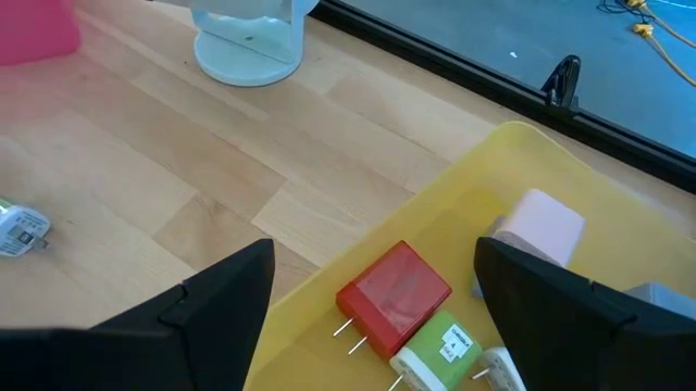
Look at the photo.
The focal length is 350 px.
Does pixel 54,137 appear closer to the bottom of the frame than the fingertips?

No

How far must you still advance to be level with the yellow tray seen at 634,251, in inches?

Roughly 5.7 inches

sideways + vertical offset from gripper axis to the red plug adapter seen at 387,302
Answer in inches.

Right by 0.5 inches, down by 2.9 inches

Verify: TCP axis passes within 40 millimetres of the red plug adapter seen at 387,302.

No

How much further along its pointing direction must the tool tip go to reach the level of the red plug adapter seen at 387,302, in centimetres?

Roughly 7.3 centimetres

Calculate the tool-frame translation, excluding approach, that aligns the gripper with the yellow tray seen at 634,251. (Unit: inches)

Right by 8.4 inches, down by 3.2 inches

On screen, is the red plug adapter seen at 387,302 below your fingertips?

Yes

